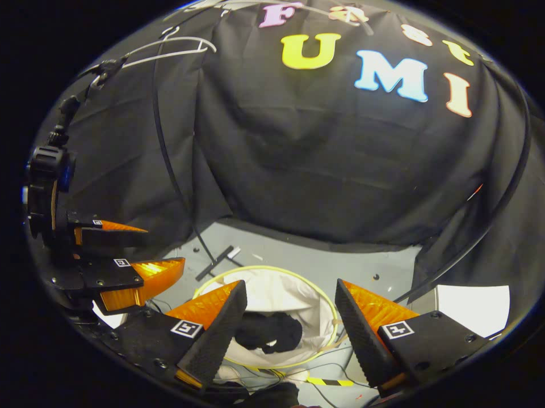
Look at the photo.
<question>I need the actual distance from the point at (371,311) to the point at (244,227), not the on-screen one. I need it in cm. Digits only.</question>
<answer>128.0</answer>
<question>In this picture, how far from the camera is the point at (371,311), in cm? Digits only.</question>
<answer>8.2</answer>
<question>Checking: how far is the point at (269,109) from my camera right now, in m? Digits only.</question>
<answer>0.774</answer>
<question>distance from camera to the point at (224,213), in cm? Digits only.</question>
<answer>120.9</answer>
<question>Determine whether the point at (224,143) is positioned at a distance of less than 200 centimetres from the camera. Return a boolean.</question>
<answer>True</answer>
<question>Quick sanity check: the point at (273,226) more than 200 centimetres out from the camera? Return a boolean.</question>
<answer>False</answer>
